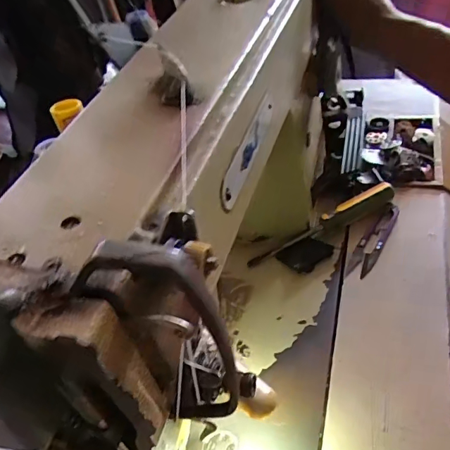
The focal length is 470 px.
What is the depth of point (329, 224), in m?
0.456
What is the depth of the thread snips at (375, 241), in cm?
45.5
